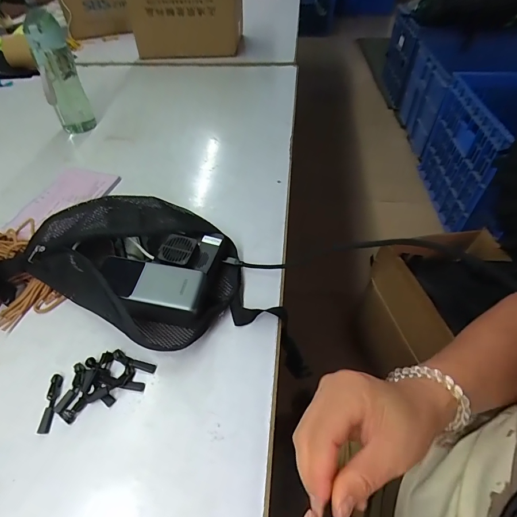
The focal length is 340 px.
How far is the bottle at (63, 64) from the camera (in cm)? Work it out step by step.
Edge pixels: (36, 7), (79, 133)
True size ≈ 25.7 cm
Size in the image = √((79 - 36)² + (133 - 7)²) = 133 px
Distance = focal length × true size / size in the image = 340 × 25.7 / 133 = 65.7 cm
